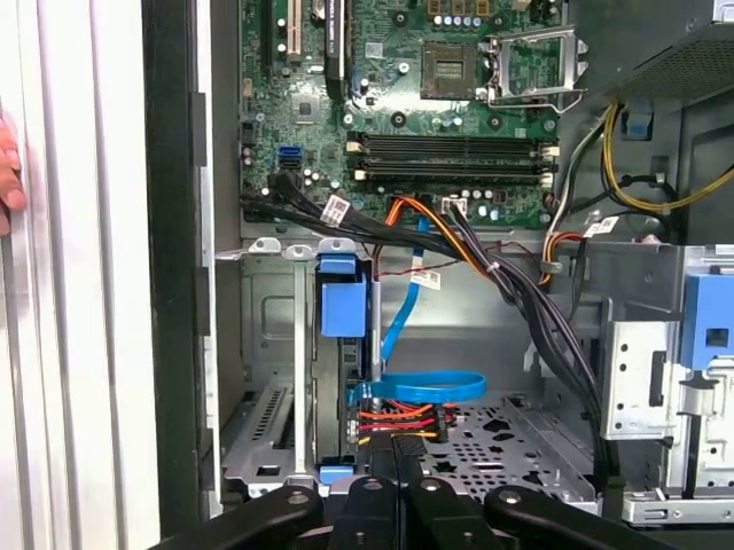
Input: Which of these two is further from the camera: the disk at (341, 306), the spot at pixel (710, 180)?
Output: spot at pixel (710, 180)
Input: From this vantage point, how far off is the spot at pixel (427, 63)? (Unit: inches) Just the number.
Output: 13.6
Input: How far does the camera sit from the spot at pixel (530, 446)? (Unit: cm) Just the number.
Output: 30.8
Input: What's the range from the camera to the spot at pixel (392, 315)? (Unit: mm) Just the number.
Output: 383
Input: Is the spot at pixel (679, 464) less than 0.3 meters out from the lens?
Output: yep
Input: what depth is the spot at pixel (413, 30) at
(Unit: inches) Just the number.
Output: 13.5
